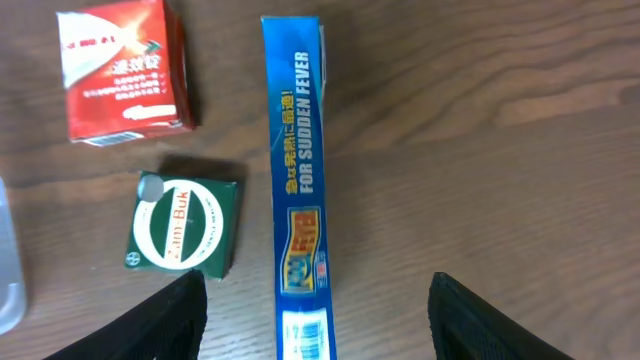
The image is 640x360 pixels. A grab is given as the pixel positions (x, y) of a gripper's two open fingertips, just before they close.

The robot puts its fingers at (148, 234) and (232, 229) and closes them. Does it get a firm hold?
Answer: No

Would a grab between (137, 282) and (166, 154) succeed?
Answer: Yes

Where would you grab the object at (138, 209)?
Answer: [[125, 238], [255, 226]]

